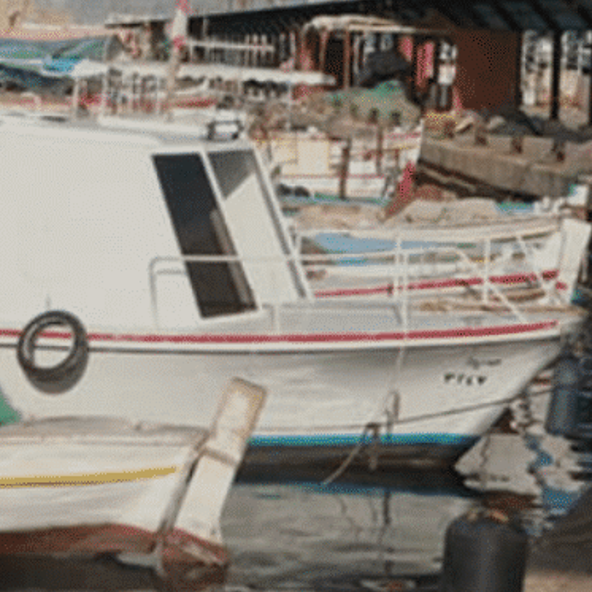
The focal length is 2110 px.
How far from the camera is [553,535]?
10.6m

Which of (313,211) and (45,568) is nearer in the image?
(45,568)

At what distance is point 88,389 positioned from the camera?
15838mm

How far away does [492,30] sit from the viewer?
192ft

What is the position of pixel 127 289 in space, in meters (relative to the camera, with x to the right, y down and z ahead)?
(-1.29, -0.05, 16.33)

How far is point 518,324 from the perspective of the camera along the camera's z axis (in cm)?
1659

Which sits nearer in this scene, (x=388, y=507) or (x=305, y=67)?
(x=388, y=507)

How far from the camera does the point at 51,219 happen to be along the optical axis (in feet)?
54.1

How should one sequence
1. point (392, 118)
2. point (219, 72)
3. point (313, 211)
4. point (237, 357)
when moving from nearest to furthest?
1. point (237, 357)
2. point (313, 211)
3. point (219, 72)
4. point (392, 118)

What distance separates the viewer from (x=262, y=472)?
16.5 metres

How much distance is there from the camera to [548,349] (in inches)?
663

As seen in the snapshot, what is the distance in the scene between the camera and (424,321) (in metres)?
16.7

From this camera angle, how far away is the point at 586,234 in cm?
2084

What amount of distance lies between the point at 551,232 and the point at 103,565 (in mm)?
10731

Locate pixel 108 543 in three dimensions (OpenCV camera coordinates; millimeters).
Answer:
(-1162, 1535, 13294)

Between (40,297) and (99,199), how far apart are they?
2.90 ft

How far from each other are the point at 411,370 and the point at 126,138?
9.40 ft

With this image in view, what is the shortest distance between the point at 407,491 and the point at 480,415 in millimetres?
836

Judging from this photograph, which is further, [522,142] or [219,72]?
[522,142]

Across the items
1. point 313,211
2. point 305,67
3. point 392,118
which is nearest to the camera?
point 313,211

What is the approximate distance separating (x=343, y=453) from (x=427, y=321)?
1.24 m

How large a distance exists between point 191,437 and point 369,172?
24.6 m

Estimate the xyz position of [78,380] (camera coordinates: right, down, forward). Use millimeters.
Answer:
(-1609, 619, 15765)
